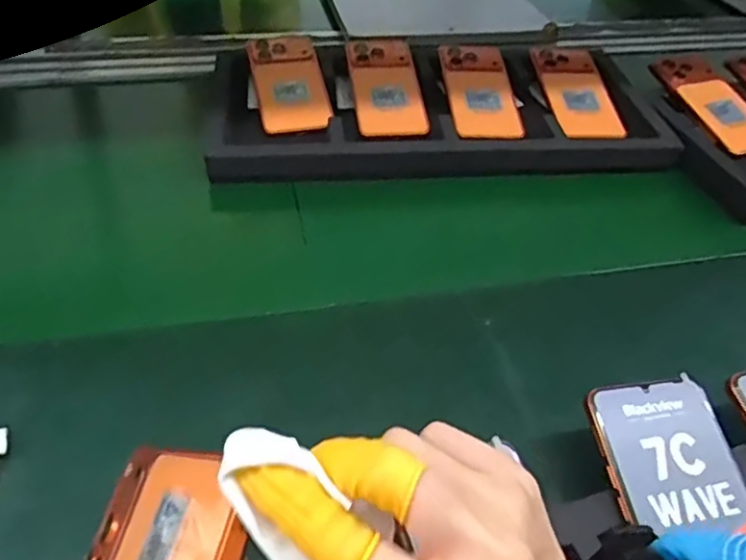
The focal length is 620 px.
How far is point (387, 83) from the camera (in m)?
0.69
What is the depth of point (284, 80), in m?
0.68
